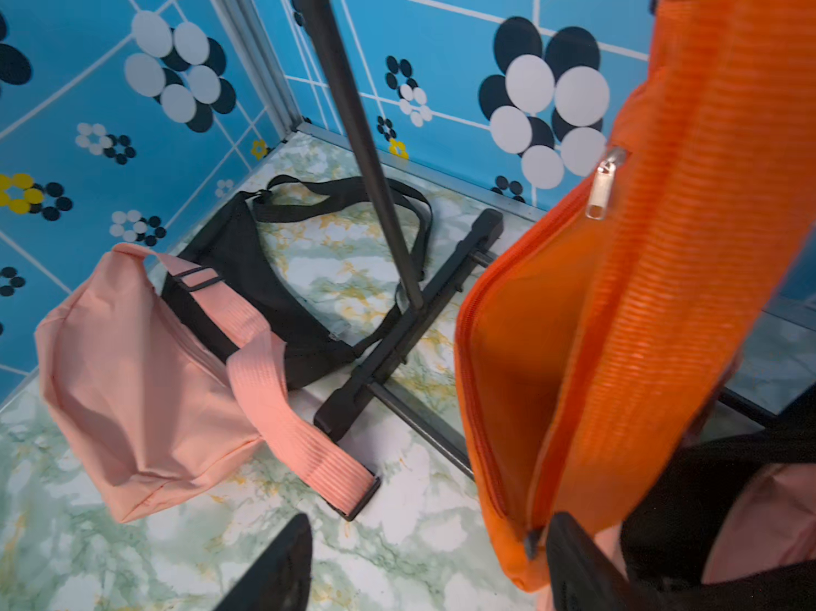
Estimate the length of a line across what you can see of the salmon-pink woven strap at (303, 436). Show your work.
True size ≈ 16.1 cm
Edge pixels: (243, 346), (353, 511)
Size in the image = sqrt((353 - 243)^2 + (511 - 346)^2) = 198 px
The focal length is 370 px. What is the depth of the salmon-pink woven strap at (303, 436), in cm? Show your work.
Distance = focal length * true size / size in the image = 370 * 16.1 / 198 = 30.1 cm
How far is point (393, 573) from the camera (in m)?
0.31
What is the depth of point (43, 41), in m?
0.40
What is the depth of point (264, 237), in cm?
51.4
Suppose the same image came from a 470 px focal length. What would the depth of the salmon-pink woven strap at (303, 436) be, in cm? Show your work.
Distance = focal length * true size / size in the image = 470 * 16.1 / 198 = 38.2 cm
